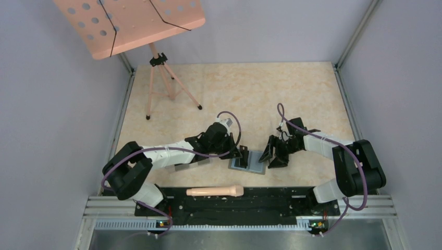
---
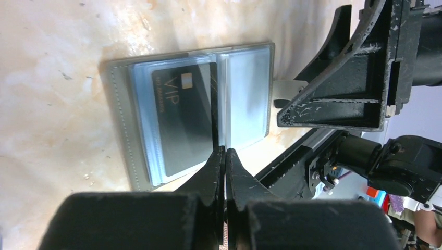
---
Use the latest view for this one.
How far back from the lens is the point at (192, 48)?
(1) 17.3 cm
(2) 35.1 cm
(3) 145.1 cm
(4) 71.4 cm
1
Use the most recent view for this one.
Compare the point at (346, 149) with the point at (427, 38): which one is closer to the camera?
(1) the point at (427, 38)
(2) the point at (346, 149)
1
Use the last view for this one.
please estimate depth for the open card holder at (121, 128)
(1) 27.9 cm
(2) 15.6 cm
2
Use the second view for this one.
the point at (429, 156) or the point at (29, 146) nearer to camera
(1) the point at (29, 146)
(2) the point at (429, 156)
1
